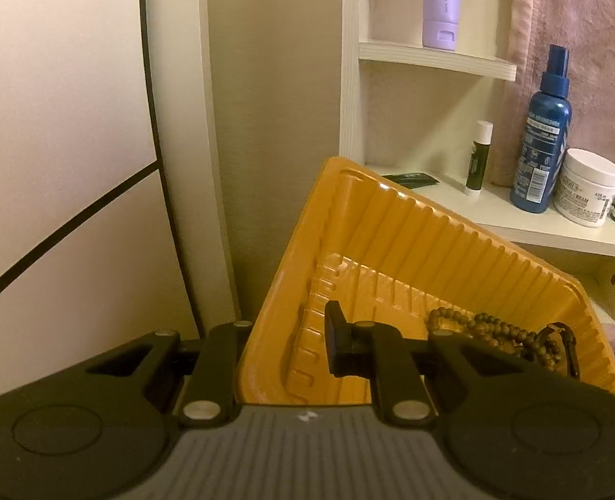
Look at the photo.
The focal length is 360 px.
**Question:** Locate the blue spray bottle with one point. (Use 'absent' if it's out of view.)
**Answer:** (542, 133)

**Question:** The lip balm stick vs point (20, 98), which is nearer the lens? (Use 'absent' if it's out of view.)
**Answer:** Point (20, 98)

**Question:** How far does the white cream jar lie from the point of view of this shot? No need to be exact. (Use 'absent' if it's out of view.)
**Answer:** Approximately 25 cm

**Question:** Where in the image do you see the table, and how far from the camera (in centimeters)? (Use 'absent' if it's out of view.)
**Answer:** absent

